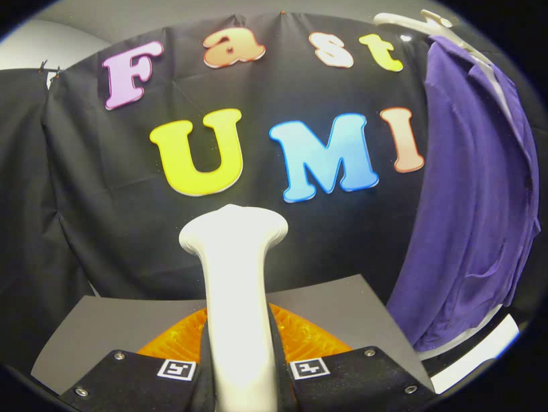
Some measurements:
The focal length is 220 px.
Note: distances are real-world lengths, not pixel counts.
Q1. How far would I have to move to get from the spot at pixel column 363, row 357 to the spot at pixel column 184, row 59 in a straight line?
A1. 92.3 centimetres.

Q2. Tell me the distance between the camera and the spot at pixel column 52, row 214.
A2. 49.2 centimetres.

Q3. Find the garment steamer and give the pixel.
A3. column 236, row 285

